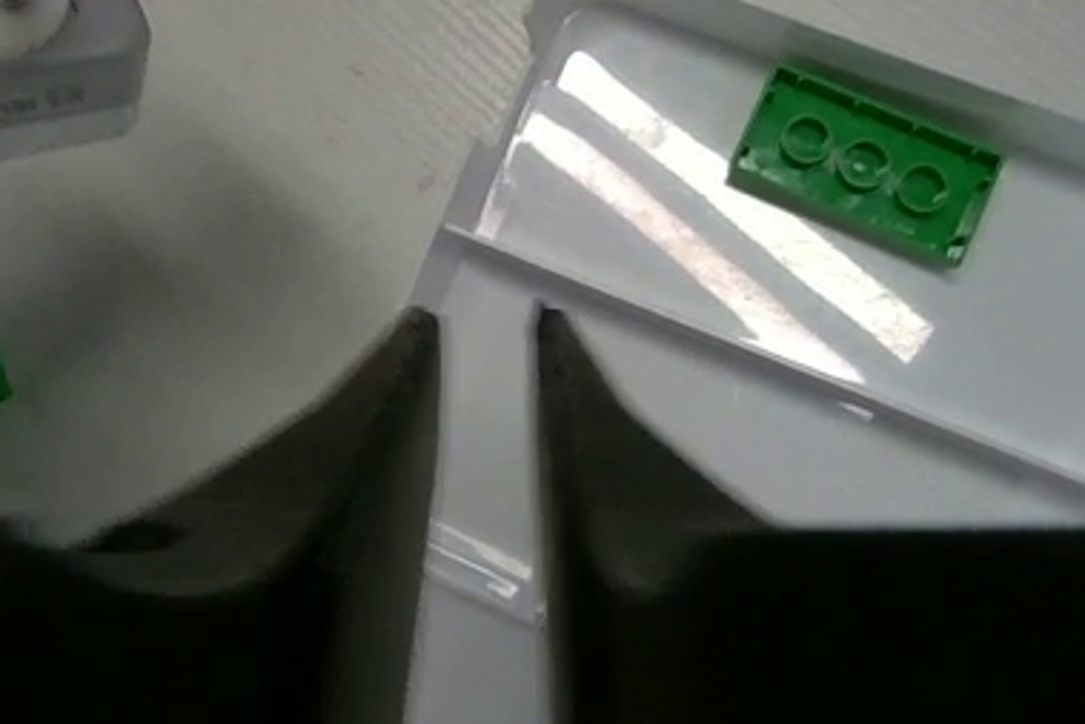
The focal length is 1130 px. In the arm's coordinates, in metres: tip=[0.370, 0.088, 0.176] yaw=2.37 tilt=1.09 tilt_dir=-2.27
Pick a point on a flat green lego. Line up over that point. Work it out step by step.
Flat green lego: at (865, 161)
Spot straight below the gripper: (580, 386)
Error right in the picture ≈ 0.076 m
Error up in the picture ≈ 0.060 m
Picture right, in the arm's axes = (cos(yaw), sin(yaw)) = (cos(2.37), sin(2.37)) = (-0.717, 0.697)
Picture up, in the arm's axes = (-sin(yaw), cos(yaw)) = (-0.697, -0.717)
Move = error right × picture right + error up × picture up = 0.076 × (-0.717, 0.697) + 0.060 × (-0.697, -0.717) = (-0.096, 0.010) m
New position = tip + move = (0.370, 0.088) + (-0.096, 0.010) = (0.274, 0.098) m
Length of the move = √((-0.096)² + 0.010²) = 0.097 m
Lined up to begin with (within 0.02 m)? 0.097 ≥ 0.02, so no
